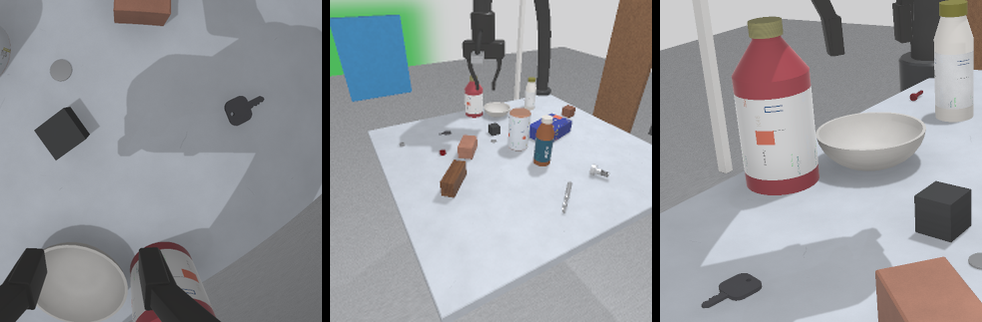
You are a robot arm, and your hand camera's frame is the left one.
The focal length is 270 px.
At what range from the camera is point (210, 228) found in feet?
0.928

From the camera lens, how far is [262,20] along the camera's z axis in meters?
0.242

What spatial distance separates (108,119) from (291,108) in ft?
0.628

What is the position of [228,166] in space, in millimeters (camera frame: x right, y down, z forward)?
(68, 5, 270)

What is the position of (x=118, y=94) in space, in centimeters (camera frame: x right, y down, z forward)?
(-3.8, -6.0, 23.9)

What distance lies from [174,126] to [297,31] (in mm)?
175

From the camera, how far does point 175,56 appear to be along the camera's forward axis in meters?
0.238

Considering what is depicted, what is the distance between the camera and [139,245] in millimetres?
275

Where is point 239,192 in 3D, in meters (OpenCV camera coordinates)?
(0.083, 0.033, 0.279)

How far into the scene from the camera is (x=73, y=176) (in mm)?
249

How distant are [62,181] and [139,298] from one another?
0.425 ft

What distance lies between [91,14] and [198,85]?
11.8 cm

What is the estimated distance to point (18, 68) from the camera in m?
0.218

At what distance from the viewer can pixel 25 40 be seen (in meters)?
0.213

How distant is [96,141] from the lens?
0.245 meters

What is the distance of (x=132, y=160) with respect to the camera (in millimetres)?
254
